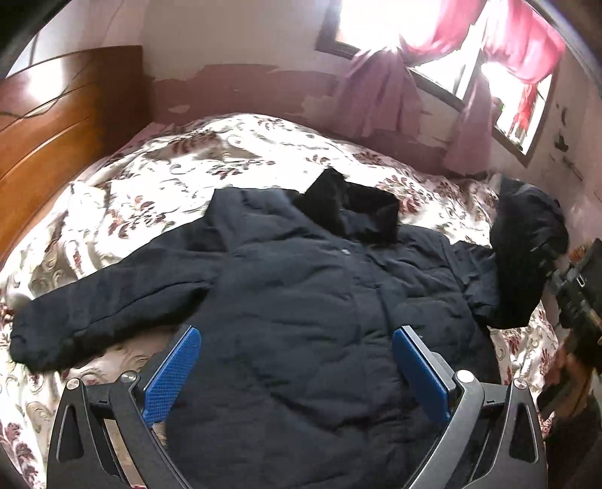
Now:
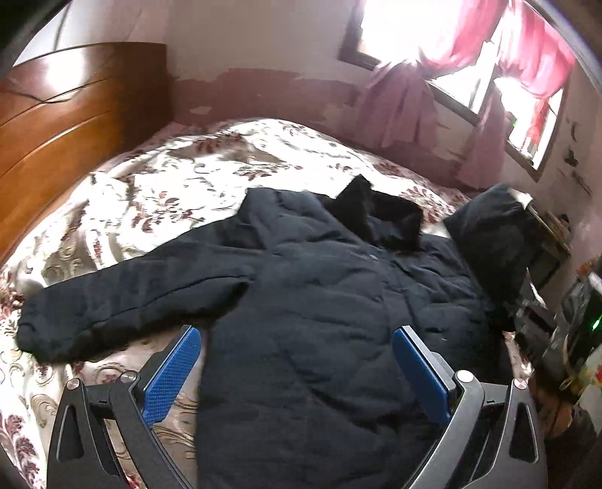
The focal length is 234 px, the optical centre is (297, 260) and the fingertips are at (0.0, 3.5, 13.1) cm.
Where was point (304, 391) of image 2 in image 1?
[262, 395]
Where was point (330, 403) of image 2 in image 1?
[290, 407]
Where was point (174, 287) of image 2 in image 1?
[141, 295]
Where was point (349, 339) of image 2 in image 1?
[311, 341]
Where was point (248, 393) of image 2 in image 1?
[207, 397]
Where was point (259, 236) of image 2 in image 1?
[222, 238]
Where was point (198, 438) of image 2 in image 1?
[167, 441]
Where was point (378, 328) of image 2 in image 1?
[346, 327]
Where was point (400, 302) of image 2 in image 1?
[372, 299]
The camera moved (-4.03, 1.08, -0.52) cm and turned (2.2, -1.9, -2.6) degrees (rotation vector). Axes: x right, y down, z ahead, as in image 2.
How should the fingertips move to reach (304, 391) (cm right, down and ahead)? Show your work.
Match in image 1: (262, 395)
Lens distortion: too large to triangulate
Depth by eye ≈ 20.4 cm
Right of the camera ≈ 0.7 cm
Down from the camera ≈ 12.9 cm
From the fingertips = (right, down, depth) − fingertips = (0.7, 12.9, 20.4) − (0.0, 3.5, 13.1) = (0.7, 9.4, 7.3) cm
Between the fingers? no
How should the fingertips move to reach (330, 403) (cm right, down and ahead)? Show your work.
Match in image 1: (290, 407)
Lens distortion: too large to triangulate
Depth by eye ≈ 19.9 cm
Right of the camera ≈ 3.3 cm
Down from the camera ≈ 14.3 cm
From the fingertips = (right, down, depth) − fingertips = (3.3, 14.3, 19.9) − (0.0, 3.5, 13.1) = (3.3, 10.8, 6.8) cm
Between the fingers? no
